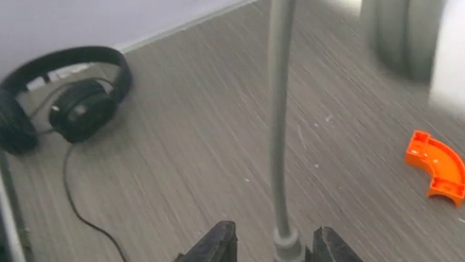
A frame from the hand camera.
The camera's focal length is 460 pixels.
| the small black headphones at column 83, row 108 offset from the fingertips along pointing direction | 27.2 centimeters. |
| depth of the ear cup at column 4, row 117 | 47.5 centimeters. |
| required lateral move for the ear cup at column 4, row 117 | Left. |
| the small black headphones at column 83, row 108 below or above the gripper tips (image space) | Above. |
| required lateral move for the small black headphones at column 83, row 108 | Left. |
